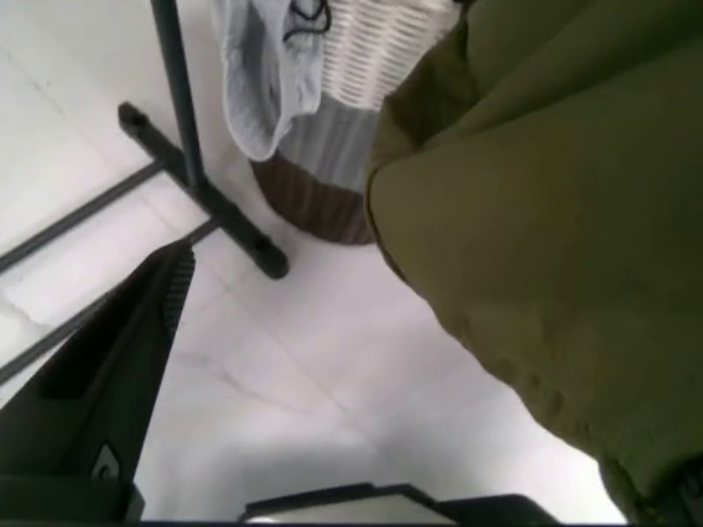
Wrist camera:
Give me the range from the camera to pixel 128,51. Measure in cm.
88.3 centimeters

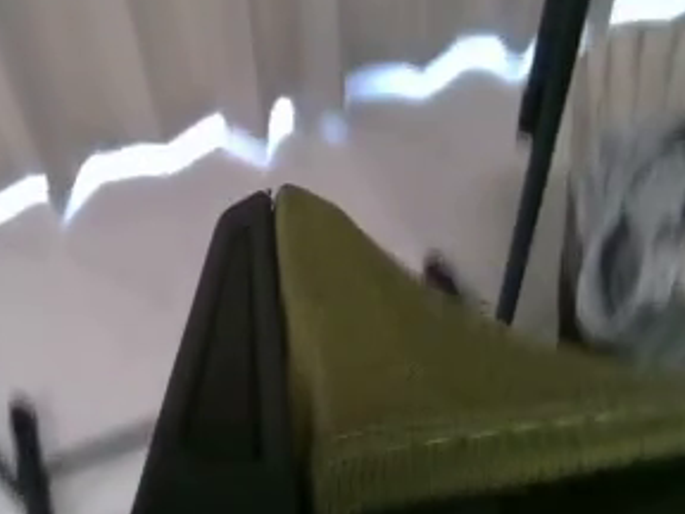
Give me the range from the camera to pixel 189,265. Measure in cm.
134.4 centimeters

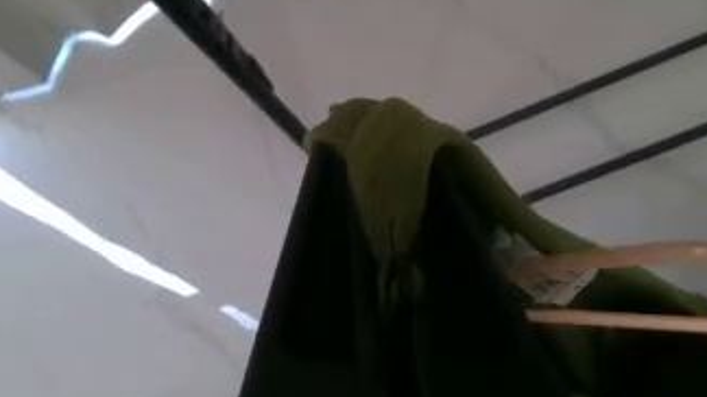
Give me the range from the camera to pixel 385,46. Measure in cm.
133.7 centimeters

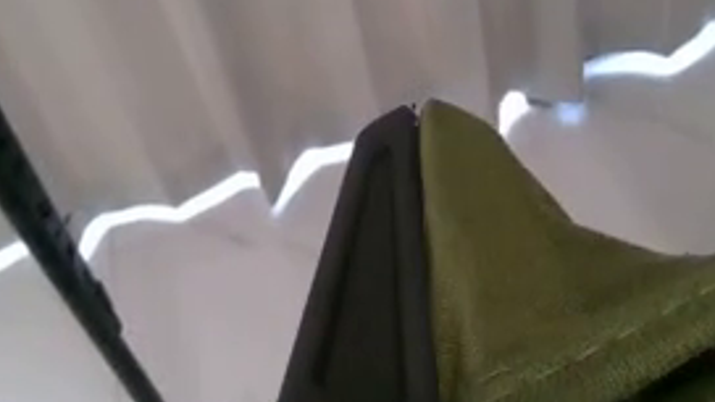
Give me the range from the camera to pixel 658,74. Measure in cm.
160.8 centimeters

